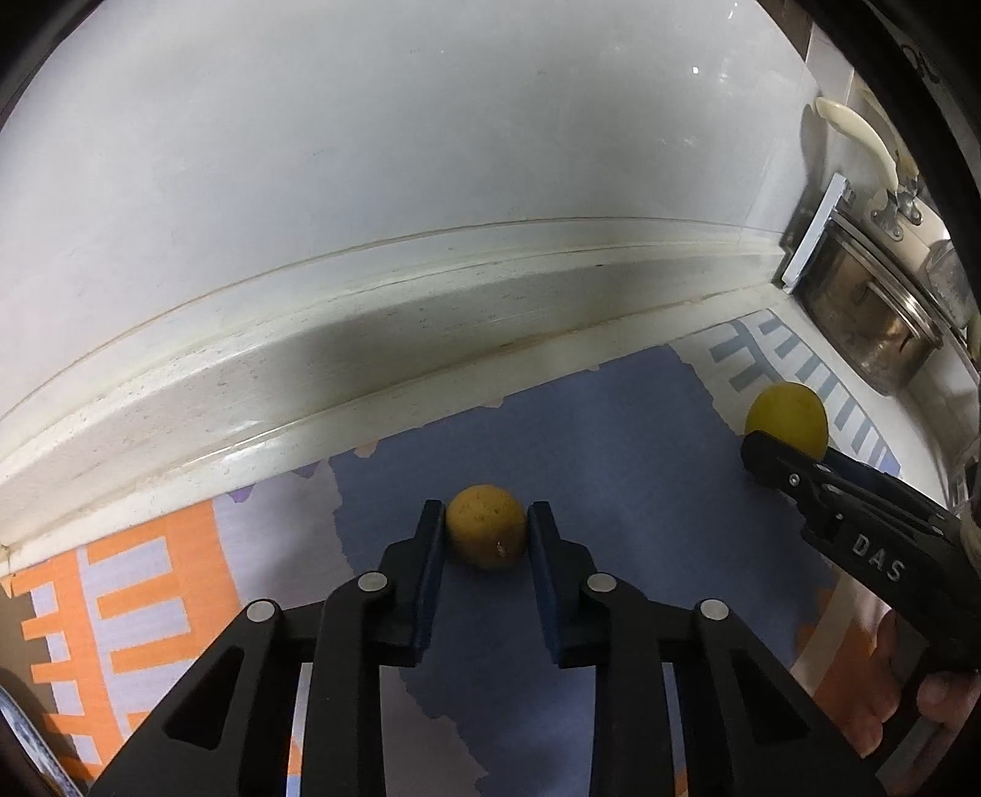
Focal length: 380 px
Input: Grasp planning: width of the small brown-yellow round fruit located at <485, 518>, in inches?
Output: 0.9 inches.
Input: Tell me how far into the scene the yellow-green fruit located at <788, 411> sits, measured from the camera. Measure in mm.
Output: 132 millimeters.
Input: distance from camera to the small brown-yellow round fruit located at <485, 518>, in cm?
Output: 10.9 centimeters.
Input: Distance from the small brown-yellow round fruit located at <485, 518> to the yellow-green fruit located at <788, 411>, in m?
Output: 0.146 meters.
